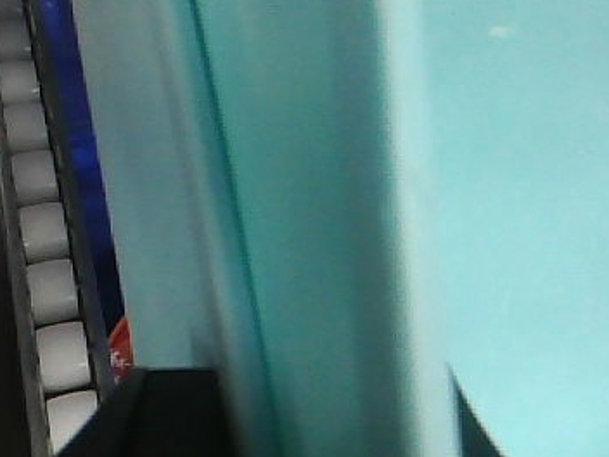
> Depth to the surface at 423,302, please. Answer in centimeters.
6.4 cm.
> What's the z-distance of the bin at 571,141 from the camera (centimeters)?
Close to 19.5 cm.
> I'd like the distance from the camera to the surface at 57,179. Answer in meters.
Somewhere near 0.446 m.
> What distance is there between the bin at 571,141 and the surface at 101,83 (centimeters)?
That's roughly 10.4 cm.
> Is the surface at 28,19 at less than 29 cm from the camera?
No
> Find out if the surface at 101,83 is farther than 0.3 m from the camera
No
